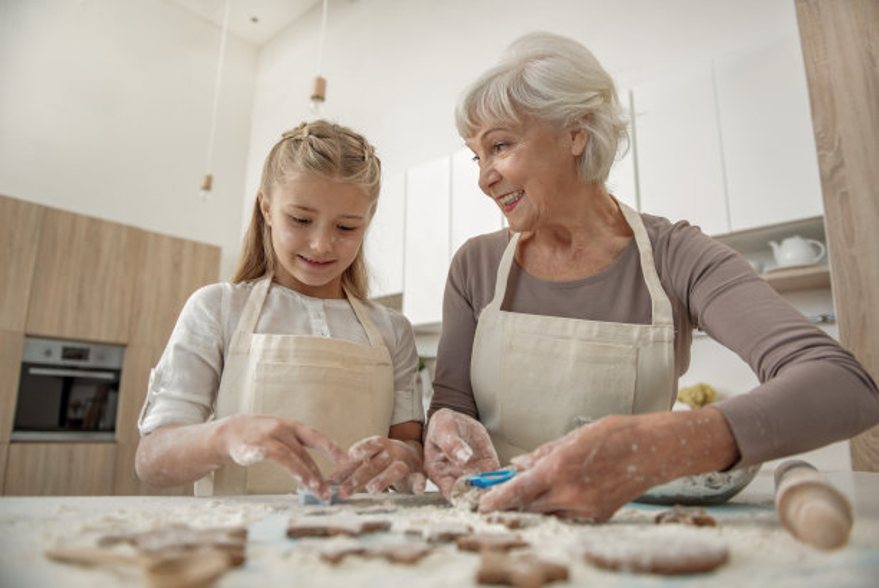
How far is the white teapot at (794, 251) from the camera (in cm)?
210.5
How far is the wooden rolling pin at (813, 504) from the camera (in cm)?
56.0
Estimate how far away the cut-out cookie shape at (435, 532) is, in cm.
59.7
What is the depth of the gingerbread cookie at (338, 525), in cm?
60.6
